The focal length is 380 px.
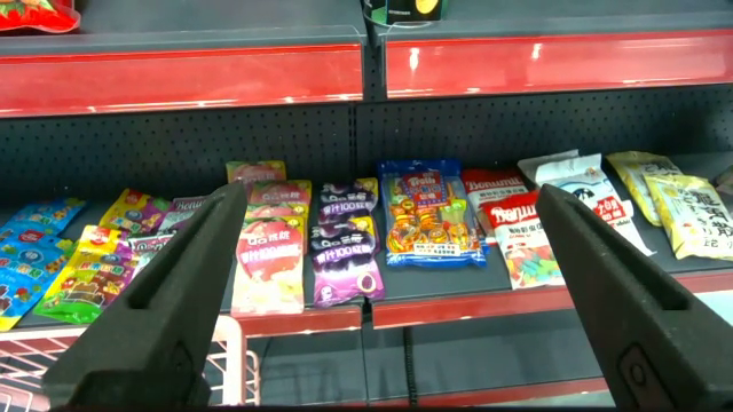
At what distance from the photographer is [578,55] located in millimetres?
288

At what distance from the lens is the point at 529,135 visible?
0.767 meters

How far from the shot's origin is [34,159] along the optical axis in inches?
28.64

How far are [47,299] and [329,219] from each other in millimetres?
505

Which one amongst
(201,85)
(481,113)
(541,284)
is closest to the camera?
(201,85)

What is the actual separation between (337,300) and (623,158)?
683mm

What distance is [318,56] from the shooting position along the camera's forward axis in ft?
0.901

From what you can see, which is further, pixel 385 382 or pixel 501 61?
pixel 385 382

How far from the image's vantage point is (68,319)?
0.623 metres

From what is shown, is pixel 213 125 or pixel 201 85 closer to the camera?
pixel 201 85

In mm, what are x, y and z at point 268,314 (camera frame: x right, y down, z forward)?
(-153, 161, 582)

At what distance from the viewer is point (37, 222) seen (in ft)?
2.454

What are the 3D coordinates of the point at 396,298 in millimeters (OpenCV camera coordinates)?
(48, 139, 597)

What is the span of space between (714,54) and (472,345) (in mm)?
828

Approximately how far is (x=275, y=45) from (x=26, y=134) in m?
0.710

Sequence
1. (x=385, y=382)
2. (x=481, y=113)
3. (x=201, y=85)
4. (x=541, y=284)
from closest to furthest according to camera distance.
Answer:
(x=201, y=85)
(x=541, y=284)
(x=481, y=113)
(x=385, y=382)

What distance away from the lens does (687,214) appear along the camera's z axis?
68.6 centimetres

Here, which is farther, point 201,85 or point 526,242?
point 526,242

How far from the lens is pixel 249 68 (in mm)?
275

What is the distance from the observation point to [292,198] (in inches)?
28.10

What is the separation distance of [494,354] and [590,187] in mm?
503

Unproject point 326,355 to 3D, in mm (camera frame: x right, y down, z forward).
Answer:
(-99, 360, 933)

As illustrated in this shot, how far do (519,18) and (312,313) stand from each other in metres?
0.472
